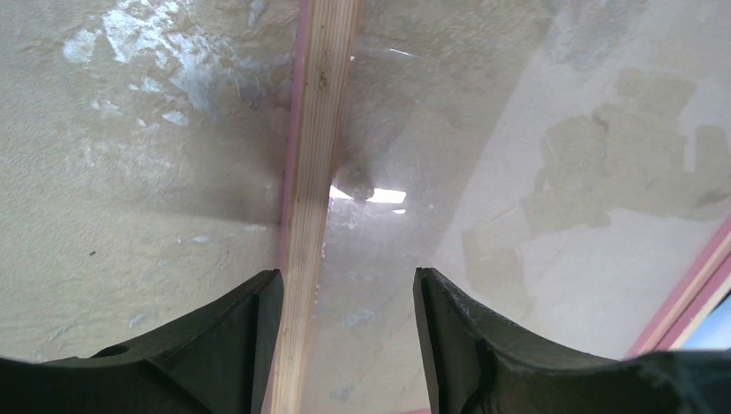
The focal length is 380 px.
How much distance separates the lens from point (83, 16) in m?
0.115

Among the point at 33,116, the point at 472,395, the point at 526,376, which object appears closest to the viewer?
the point at 526,376

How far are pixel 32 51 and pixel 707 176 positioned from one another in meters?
0.342

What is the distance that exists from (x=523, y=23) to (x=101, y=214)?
7.20 inches

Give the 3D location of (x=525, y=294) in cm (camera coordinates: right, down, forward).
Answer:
(10.5, 5.7, 24.7)

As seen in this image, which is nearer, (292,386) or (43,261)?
(43,261)

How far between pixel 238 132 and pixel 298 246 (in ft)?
0.191

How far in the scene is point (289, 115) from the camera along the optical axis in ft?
0.479

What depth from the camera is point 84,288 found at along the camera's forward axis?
159 millimetres

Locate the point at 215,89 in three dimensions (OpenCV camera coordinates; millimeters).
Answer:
(-53, -41, 135)

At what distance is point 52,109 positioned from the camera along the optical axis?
0.124 meters

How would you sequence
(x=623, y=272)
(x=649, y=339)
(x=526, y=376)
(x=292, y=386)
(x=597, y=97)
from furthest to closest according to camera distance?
(x=649, y=339) → (x=623, y=272) → (x=292, y=386) → (x=597, y=97) → (x=526, y=376)

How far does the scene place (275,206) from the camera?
0.164 m

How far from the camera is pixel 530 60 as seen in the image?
0.531 feet

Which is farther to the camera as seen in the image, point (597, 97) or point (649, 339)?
point (649, 339)

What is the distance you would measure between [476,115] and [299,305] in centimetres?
12.6

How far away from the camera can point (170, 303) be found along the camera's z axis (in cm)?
17.5

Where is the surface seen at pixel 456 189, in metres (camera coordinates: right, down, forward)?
(0.045, -0.009, 0.186)

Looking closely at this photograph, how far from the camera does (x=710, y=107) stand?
0.674 ft

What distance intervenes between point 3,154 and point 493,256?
221mm

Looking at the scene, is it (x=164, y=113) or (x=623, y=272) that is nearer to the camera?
(x=164, y=113)

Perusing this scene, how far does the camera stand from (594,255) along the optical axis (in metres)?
0.245

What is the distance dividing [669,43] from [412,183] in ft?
0.454
